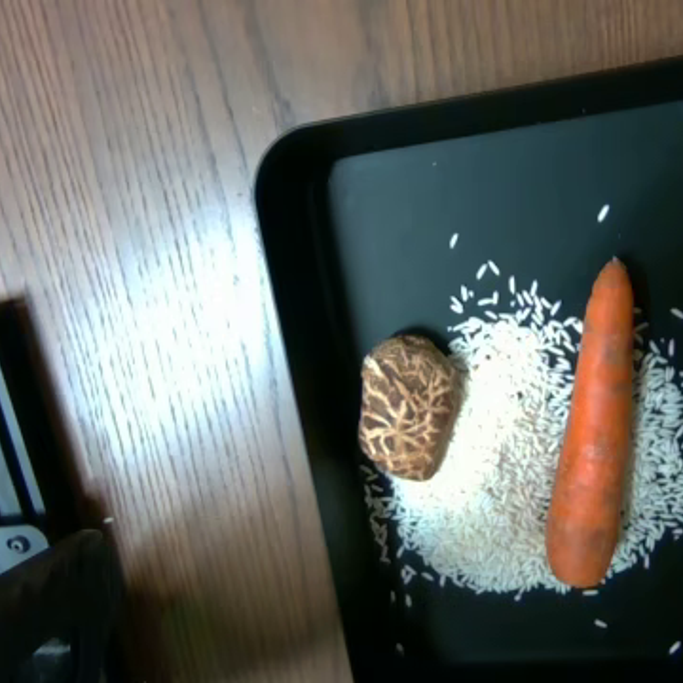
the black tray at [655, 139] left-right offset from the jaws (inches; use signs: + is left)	-4
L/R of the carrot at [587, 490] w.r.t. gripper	right
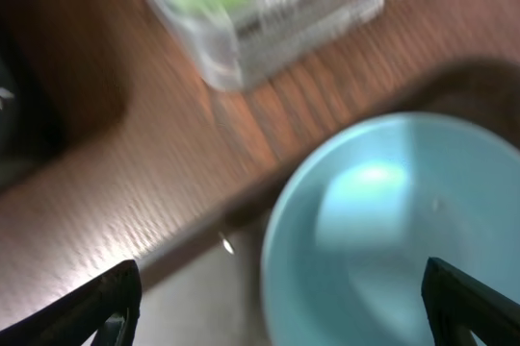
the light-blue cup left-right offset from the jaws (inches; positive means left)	-3
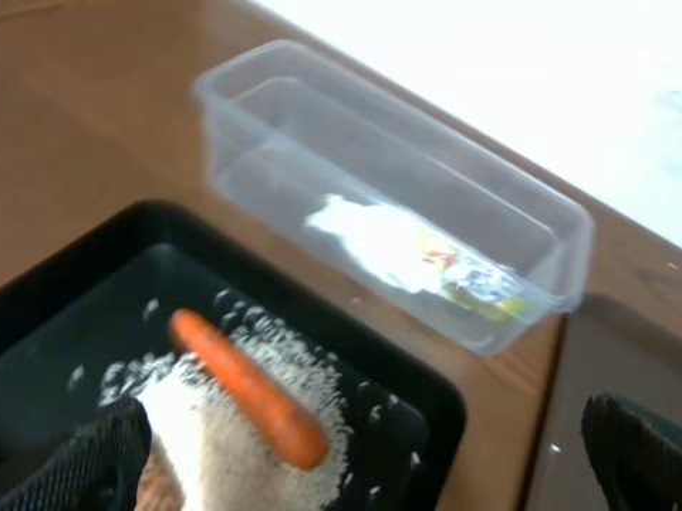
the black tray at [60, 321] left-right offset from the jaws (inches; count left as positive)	8
